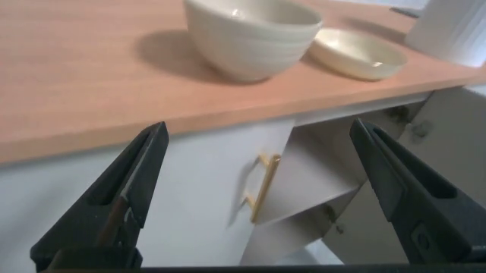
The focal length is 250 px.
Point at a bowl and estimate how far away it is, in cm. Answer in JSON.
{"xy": [254, 34], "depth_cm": 19.5}
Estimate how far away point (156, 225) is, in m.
0.296
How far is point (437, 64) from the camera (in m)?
0.457
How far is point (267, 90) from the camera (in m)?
0.239
